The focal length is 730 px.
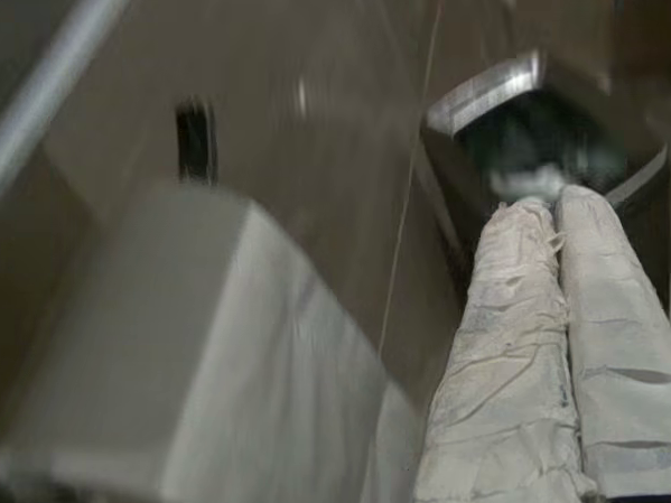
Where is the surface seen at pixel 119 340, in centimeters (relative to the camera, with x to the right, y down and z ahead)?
(-6.3, 2.7, 23.7)

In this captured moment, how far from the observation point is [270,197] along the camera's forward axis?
0.530m

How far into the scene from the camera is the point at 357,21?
0.682 meters

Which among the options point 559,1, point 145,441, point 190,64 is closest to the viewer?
point 145,441

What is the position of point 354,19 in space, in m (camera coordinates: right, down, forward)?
(0.020, -0.213, 0.677)

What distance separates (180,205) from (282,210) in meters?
0.280

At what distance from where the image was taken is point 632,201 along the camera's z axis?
0.604 metres

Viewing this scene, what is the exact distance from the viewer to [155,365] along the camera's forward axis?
233mm

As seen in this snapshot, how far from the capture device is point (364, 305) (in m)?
0.642

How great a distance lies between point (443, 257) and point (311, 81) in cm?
30.0

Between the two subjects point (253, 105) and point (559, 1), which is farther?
point (559, 1)

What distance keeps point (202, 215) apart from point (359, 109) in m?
0.432

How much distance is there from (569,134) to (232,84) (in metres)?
0.382

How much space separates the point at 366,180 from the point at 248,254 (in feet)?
1.383

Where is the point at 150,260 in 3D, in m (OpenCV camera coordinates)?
(-0.058, 0.003, 0.252)

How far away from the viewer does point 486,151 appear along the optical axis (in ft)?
2.518

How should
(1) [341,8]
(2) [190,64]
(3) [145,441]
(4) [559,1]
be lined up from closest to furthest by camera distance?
(3) [145,441] < (2) [190,64] < (1) [341,8] < (4) [559,1]

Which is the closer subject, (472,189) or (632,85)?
(472,189)

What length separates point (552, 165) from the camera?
0.738 metres

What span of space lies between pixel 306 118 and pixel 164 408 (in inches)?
15.53

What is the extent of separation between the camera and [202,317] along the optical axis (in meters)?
0.243

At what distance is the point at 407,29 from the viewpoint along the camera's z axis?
2.596 feet

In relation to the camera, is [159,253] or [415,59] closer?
[159,253]
